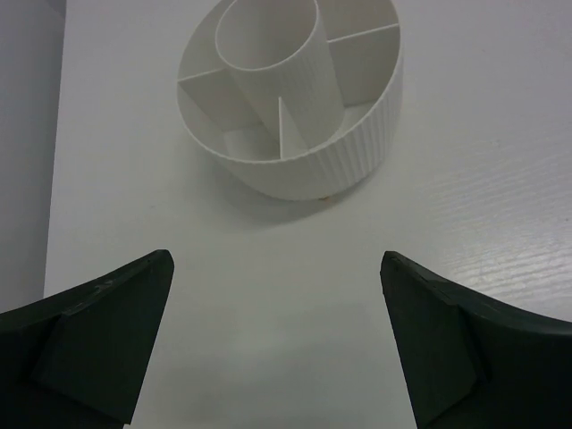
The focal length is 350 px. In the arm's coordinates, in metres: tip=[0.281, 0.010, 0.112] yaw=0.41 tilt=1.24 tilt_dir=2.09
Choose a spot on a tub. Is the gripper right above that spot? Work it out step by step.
Tub: pixel (295, 89)
Going straight down, the gripper lands at: (327, 291)
Error right in the picture ≈ -0.001 m
Error up in the picture ≈ 0.116 m
Picture right, in the arm's axes = (cos(yaw), sin(yaw)) = (cos(0.41), sin(0.41)) = (0.917, 0.399)
Picture up, in the arm's axes = (-sin(yaw), cos(yaw)) = (-0.399, 0.917)
Move = error right × picture right + error up × picture up = -0.001 × (0.917, 0.399) + 0.116 × (-0.399, 0.917) = (-0.047, 0.106) m
New position = tip + move = (0.281, 0.010) + (-0.047, 0.106) = (0.234, 0.116) m
Distance to move = √((-0.047)² + 0.106²) = 0.116 m
Lined up (within 0.02 m)? 0.116 ≥ 0.02, so no
